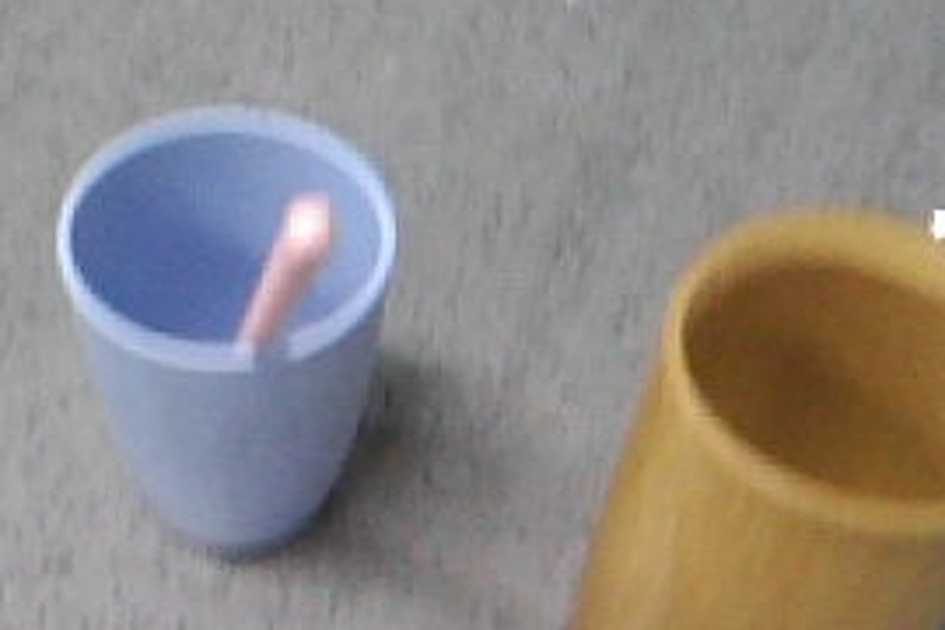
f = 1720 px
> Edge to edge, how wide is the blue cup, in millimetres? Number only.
67
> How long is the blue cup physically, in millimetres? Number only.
118
